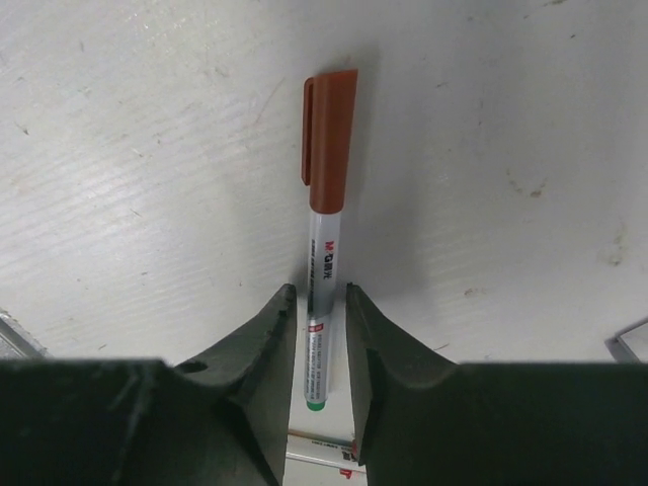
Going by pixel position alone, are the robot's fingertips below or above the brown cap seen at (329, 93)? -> below
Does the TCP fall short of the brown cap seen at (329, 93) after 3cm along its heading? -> no
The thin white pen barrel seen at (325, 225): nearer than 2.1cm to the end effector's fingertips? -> no
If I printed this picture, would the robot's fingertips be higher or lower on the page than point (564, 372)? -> higher
